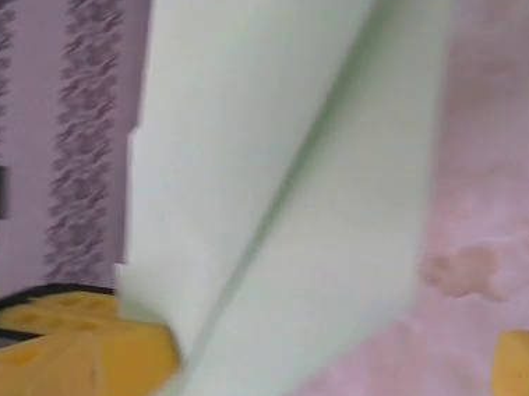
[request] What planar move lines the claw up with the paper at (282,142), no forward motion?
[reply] left 0.3cm, up 0.7cm
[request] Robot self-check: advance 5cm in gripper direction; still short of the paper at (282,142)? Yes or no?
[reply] yes
